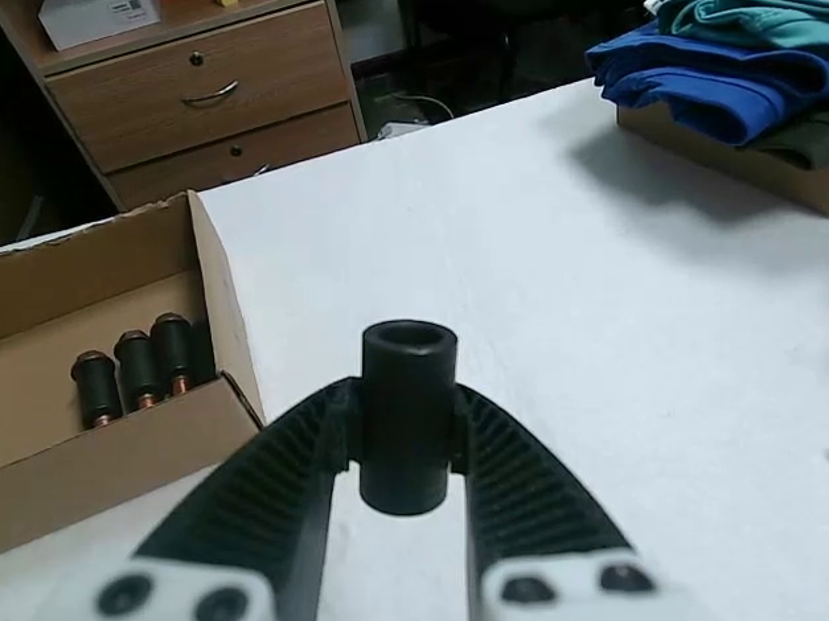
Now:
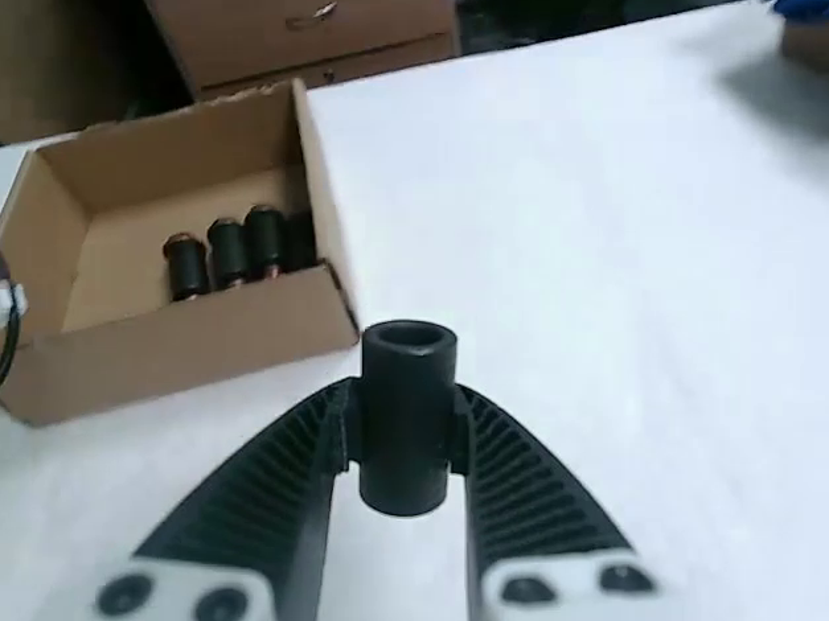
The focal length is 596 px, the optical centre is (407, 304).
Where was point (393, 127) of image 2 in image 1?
[289, 222]
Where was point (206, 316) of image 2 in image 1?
[115, 440]
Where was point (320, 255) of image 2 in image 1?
[219, 368]
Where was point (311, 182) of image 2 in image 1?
[207, 298]
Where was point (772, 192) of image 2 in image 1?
[619, 257]
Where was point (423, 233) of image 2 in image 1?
[323, 324]
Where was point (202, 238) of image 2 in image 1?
[110, 355]
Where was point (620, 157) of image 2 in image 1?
[492, 236]
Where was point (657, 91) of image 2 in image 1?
[520, 171]
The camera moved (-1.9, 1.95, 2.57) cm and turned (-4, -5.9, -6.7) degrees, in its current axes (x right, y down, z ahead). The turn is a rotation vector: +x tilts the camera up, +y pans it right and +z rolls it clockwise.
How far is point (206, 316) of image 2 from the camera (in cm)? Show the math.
Match in image 1: (115, 440)
Lens distortion: small
Corrected for the turn = (115, 440) rotated by (4, 5.9, 6.7) degrees = (180, 363)
Disparity in y = 363 - 316 = 47 px
Pixels from centre = 363 - 304 = 59 px
Depth = (focal length * move down - pixels from centre * move ahead) / disparity = (596 * 1.95 - 59 * 2.57) / 47 = (1162.2 - 151.63) / 47 = 1010.57 / 47 = 21.5 cm
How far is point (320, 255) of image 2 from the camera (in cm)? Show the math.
Match in image 1: (219, 368)
Lens distortion: small
Corrected for the turn = (219, 368) rotated by (4, 5.9, 6.7) degrees = (282, 307)
Disparity in y = 307 - 255 = 52 px
Pixels from centre = 307 - 304 = 3 px
Depth = (focal length * move down - pixels from centre * move ahead) / disparity = (596 * 1.95 - 3 * 2.57) / 52 = (1162.2 - 7.71) / 52 = 1154.49 / 52 = 22.2 cm
